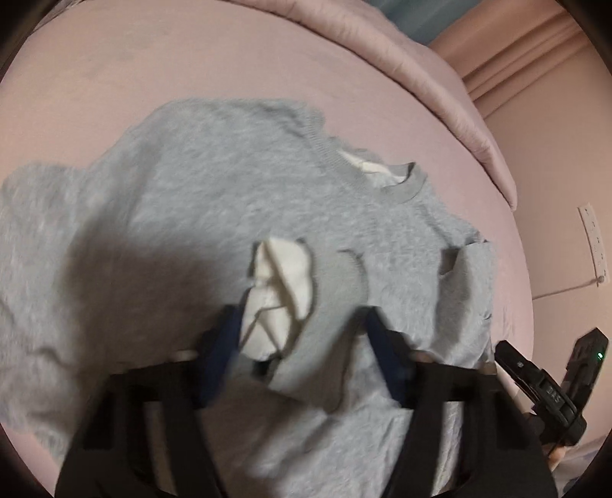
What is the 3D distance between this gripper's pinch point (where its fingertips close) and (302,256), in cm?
3.2

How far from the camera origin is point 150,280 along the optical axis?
0.094 metres

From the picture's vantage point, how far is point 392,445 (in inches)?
4.68

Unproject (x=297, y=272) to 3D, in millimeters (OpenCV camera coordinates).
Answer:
(-5, 12, 127)

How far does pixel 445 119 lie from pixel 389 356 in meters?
0.609

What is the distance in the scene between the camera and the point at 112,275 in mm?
83

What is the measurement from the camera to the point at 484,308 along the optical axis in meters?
0.182

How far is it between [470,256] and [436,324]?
0.082 m

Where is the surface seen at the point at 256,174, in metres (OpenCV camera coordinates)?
(-0.032, -0.048, 0.140)

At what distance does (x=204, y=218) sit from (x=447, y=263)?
0.755 feet

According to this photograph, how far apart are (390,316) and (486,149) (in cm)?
68.3

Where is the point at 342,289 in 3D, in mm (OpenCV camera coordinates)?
(21, 23, 137)

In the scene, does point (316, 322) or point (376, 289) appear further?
point (376, 289)

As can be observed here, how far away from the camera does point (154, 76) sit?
0.125m

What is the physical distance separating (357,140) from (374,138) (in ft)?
0.116

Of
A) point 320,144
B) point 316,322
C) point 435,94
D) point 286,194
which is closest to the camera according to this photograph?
point 316,322

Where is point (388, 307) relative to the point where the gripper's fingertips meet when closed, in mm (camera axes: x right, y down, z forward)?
(59, 6, 29)

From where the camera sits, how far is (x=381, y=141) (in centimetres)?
24.7

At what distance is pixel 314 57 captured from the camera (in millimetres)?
257

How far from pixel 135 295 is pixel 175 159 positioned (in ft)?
0.261

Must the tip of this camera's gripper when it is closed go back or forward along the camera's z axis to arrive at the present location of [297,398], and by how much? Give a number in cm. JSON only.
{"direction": "back", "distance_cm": 2.4}

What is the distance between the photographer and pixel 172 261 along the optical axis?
0.102 metres

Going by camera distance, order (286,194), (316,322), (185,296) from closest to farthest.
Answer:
(185,296), (316,322), (286,194)

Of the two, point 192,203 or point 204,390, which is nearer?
point 204,390

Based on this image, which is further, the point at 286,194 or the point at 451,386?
the point at 286,194

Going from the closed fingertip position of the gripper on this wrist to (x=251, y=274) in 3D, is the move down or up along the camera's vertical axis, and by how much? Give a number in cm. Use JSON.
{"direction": "up", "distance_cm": 2.3}

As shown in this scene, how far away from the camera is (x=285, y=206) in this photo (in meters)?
0.144
